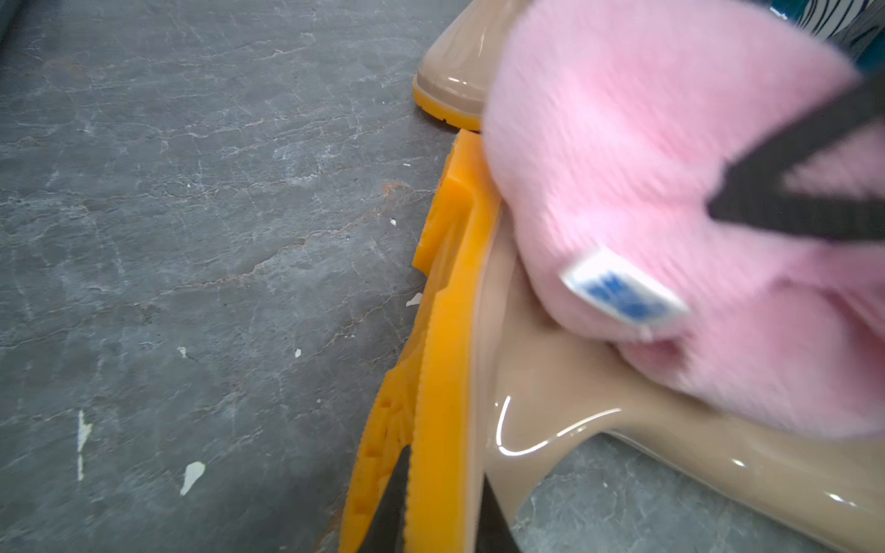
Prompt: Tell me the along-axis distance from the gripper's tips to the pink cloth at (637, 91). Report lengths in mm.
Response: 36 millimeters ahead.

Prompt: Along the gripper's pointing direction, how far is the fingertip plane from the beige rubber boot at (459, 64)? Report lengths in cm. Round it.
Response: Roughly 21 centimeters.

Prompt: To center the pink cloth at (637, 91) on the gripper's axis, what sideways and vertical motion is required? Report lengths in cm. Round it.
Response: Go 5 centimeters to the right and 9 centimeters up.

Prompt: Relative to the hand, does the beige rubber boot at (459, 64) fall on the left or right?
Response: It's right for the beige rubber boot at (459, 64).

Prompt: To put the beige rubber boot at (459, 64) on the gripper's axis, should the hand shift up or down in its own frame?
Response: The gripper should go up.

